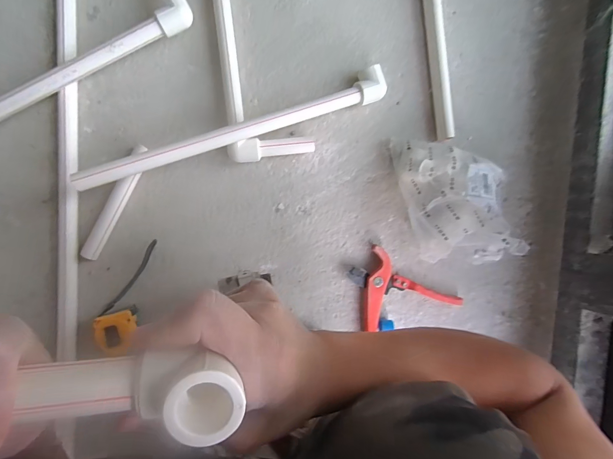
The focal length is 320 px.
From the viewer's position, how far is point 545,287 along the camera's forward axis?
576mm

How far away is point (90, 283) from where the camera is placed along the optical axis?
51.7 centimetres

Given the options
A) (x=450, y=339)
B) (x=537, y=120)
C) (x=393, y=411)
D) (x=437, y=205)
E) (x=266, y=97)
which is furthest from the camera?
(x=537, y=120)

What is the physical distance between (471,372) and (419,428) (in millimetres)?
132

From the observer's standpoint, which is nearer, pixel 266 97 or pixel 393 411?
pixel 393 411

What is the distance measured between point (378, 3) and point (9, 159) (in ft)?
2.173

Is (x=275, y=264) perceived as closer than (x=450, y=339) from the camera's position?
No

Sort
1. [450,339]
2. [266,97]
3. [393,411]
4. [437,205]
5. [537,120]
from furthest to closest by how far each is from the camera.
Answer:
1. [537,120]
2. [266,97]
3. [437,205]
4. [450,339]
5. [393,411]

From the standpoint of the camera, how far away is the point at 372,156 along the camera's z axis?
553mm

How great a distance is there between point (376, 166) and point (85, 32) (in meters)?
0.513

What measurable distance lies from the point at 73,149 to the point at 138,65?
0.167 meters

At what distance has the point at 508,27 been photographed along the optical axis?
58.2 centimetres

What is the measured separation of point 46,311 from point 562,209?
871 mm

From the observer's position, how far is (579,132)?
54.6 centimetres

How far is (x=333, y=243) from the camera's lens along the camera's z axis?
0.555m

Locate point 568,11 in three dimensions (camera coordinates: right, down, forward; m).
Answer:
(0.433, -0.362, 0.569)

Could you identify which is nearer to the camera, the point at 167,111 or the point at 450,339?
the point at 450,339

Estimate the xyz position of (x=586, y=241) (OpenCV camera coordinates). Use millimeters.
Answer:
(430, 19, 519)

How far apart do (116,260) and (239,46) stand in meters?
0.401

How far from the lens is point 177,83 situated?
520mm

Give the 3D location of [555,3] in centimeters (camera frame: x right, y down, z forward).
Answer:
(42.1, -38.3, 58.2)

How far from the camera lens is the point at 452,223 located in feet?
1.569

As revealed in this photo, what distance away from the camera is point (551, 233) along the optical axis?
579 millimetres
